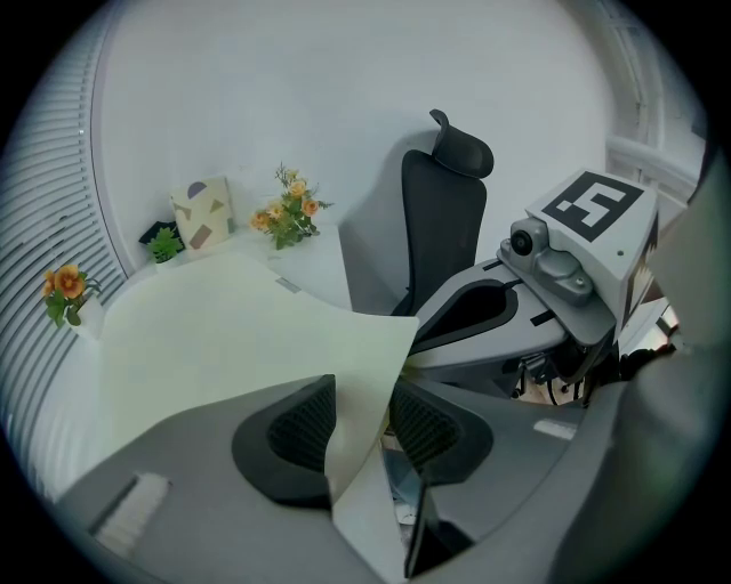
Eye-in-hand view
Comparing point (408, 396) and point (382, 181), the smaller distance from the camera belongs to point (408, 396).
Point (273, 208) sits 33 centimetres from the camera.
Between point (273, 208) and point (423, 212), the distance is 37 centimetres.
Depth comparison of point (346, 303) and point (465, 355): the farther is point (346, 303).
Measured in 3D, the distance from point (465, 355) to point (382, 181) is 60 centimetres.
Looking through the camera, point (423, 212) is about 42 centimetres away.
